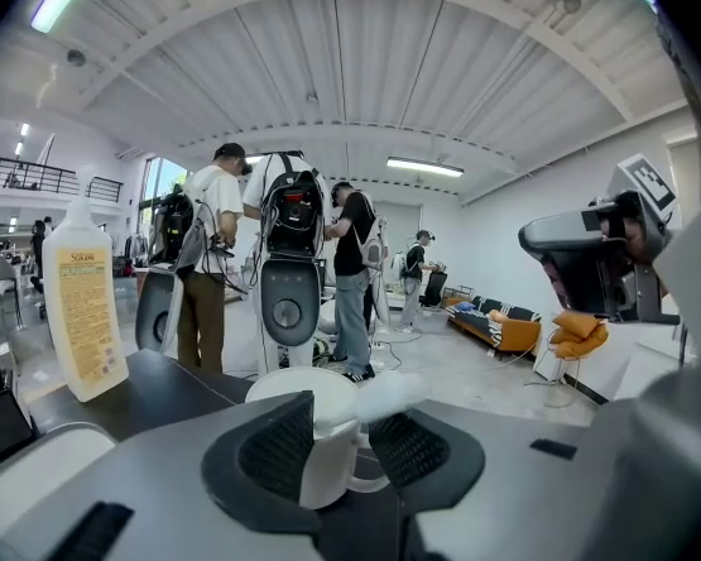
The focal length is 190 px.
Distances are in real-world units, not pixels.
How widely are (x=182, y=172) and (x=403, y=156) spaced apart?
529.2 cm

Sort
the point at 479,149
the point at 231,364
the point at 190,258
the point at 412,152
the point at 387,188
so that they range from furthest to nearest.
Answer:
the point at 387,188
the point at 412,152
the point at 479,149
the point at 231,364
the point at 190,258

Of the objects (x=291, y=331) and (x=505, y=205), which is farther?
(x=505, y=205)

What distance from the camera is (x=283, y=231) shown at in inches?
36.34

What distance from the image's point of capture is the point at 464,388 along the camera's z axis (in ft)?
4.721

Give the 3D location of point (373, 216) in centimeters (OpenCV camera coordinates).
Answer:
(17.3, -48.4, 141.1)

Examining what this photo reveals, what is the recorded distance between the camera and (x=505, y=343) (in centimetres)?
194.7

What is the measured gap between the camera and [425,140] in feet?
7.417

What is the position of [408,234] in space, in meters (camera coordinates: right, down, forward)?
(1.356, -1.084, 4.343)

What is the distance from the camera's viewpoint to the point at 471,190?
366.1 centimetres

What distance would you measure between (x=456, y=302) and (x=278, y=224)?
12.585 ft

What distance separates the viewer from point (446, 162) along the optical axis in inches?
113.28

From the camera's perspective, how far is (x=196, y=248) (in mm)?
762

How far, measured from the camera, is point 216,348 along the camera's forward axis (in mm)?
936

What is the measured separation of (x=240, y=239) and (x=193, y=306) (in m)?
3.607

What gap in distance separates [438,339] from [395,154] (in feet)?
10.051

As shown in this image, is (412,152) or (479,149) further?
(412,152)
